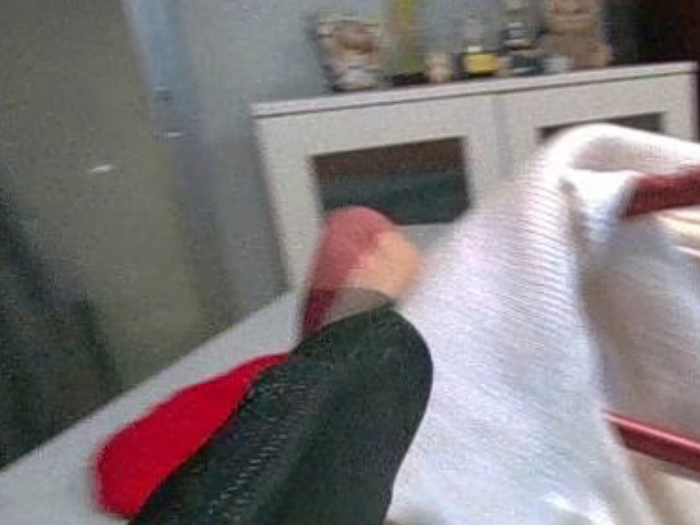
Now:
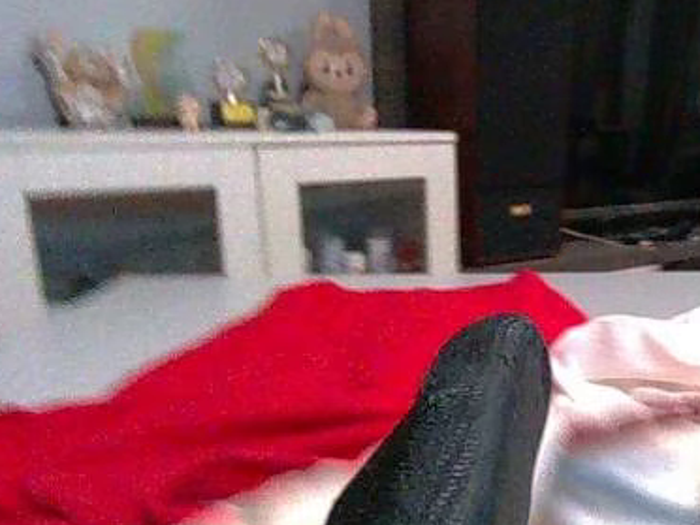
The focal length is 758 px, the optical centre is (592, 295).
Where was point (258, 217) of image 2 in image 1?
[502, 163]
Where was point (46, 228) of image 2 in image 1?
[327, 187]
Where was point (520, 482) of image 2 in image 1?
on the gripper
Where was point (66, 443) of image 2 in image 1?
hidden
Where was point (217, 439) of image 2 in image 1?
hidden
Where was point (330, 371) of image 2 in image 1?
hidden
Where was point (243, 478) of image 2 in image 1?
hidden
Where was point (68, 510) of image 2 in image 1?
hidden
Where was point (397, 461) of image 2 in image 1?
on the gripper
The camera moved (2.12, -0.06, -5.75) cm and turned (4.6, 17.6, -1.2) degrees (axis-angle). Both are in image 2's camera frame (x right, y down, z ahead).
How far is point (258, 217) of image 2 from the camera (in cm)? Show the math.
In image 1: (502, 163)
Lens distortion: small
Corrected for the turn = (502, 163) rotated by (-4.6, -17.6, 1.2) degrees = (254, 212)
Shift in y = 212 - 217 = -5 px, too small to triangulate
Estimated depth: about 118.5 cm
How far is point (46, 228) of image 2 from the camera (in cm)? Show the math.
In image 1: (327, 187)
Lens distortion: small
Corrected for the turn = (327, 187) rotated by (-4.6, -17.6, 1.2) degrees = (30, 226)
Shift in x = 30 - 46 = -16 px
Pixels from centre = 30 - 592 = -562 px
Depth = (focal length * move right - pixels from centre * move ahead) / shift = (758 * 2.12 - (-562) * (-5.75)) / (-16) = (1606.96 - 3231.5) / (-16) = -1624.54 / (-16) = 101.5 cm
